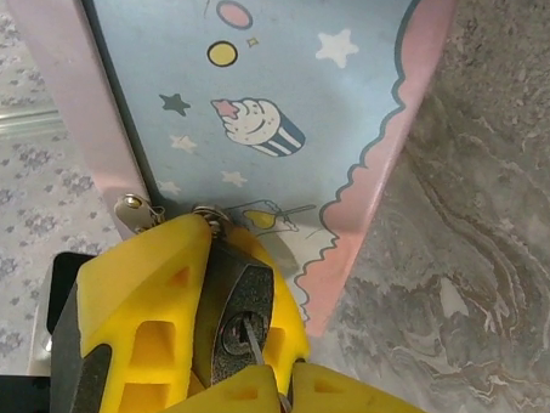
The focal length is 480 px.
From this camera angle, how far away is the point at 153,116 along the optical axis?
10.2 cm

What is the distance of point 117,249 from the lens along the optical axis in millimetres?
124

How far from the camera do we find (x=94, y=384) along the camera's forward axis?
4.01 inches

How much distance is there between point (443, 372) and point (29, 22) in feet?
0.707

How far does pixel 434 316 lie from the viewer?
22.3cm

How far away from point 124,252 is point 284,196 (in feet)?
0.145

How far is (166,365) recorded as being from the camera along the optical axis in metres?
0.110

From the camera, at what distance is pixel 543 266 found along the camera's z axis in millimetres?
143

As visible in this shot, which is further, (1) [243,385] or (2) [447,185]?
(2) [447,185]

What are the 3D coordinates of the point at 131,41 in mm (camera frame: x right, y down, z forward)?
(-26, -30, 87)

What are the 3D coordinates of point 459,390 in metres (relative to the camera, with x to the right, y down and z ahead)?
(0.083, 0.082, 0.210)

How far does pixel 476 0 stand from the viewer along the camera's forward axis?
0.153 m

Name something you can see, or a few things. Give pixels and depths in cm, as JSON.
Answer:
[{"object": "padlock", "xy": [234, 305], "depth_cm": 10.9}, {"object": "key", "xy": [254, 344], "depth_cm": 10.8}, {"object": "tin", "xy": [289, 40], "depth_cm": 8.1}]

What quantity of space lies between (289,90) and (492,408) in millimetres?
163

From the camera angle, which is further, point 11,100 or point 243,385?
point 11,100

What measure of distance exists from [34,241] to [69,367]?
2.411 ft

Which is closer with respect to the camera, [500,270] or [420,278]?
[500,270]

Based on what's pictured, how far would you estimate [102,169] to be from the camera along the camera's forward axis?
121mm
